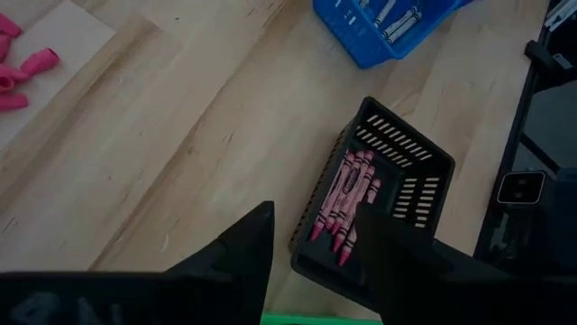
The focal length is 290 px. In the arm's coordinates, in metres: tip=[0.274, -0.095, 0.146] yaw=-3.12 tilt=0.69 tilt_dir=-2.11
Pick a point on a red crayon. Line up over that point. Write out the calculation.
Red crayon: pixel (375, 185)
Where the gripper would land: (231, 223)
Offset right in the picture ~ 0.139 m
Offset up in the picture ~ 0.038 m
Picture right, in the arm's axes = (cos(yaw), sin(yaw)) = (cos(-3.12), sin(-3.12)) = (-1.000, -0.022)
Picture up, in the arm's axes = (-sin(yaw), cos(yaw)) = (0.022, -1.000)
Move = offset right * picture right + offset up * picture up = 0.139 * (-1.000, -0.022) + 0.038 * (0.022, -1.000) = (-0.138, -0.041) m
New position = tip + move = (0.274, -0.095) + (-0.138, -0.041) = (0.136, -0.136) m
Distance to move = sqrt((-0.138)**2 + (-0.041)**2) = 0.144 m
Lined up before moving (within 0.02 m)? 0.144 >= 0.02, so no
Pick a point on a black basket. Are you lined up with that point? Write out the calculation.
Black basket: pixel (413, 165)
Where the gripper would land: (231, 223)
Offset right in the picture ~ 0.176 m
Offset up in the picture ~ 0.058 m
Picture right, in the arm's axes = (cos(yaw), sin(yaw)) = (cos(-3.12), sin(-3.12)) = (-1.000, -0.022)
Picture up, in the arm's axes = (-sin(yaw), cos(yaw)) = (0.022, -1.000)
Move = offset right * picture right + offset up * picture up = 0.176 * (-1.000, -0.022) + 0.058 * (0.022, -1.000) = (-0.175, -0.062) m
New position = tip + move = (0.274, -0.095) + (-0.175, -0.062) = (0.099, -0.157) m
Distance to move = sqrt((-0.175)**2 + (-0.062)**2) = 0.186 m
Lined up (within 0.02 m)? 0.186 >= 0.02, so no
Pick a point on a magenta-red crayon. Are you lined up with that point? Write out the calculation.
Magenta-red crayon: pixel (349, 180)
Where the gripper would land: (231, 223)
Offset right in the picture ~ 0.109 m
Offset up in the picture ~ 0.042 m
Picture right, in the arm's axes = (cos(yaw), sin(yaw)) = (cos(-3.12), sin(-3.12)) = (-1.000, -0.022)
Picture up, in the arm's axes = (-sin(yaw), cos(yaw)) = (0.022, -1.000)
Move = offset right * picture right + offset up * picture up = 0.109 * (-1.000, -0.022) + 0.042 * (0.022, -1.000) = (-0.108, -0.044) m
New position = tip + move = (0.274, -0.095) + (-0.108, -0.044) = (0.166, -0.139) m
Distance to move = sqrt((-0.108)**2 + (-0.044)**2) = 0.117 m
Lined up (within 0.02 m)? 0.117 >= 0.02, so no
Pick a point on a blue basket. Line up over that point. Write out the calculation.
Blue basket: pixel (347, 19)
Where the gripper would land: (231, 223)
Offset right in the picture ~ 0.091 m
Offset up in the picture ~ 0.189 m
Picture right, in the arm's axes = (cos(yaw), sin(yaw)) = (cos(-3.12), sin(-3.12)) = (-1.000, -0.022)
Picture up, in the arm's axes = (-sin(yaw), cos(yaw)) = (0.022, -1.000)
Move = offset right * picture right + offset up * picture up = 0.091 * (-1.000, -0.022) + 0.189 * (0.022, -1.000) = (-0.087, -0.191) m
New position = tip + move = (0.274, -0.095) + (-0.087, -0.191) = (0.187, -0.286) m
Distance to move = sqrt((-0.087)**2 + (-0.191)**2) = 0.210 m
Lined up before moving (within 0.02 m)? 0.210 >= 0.02, so no
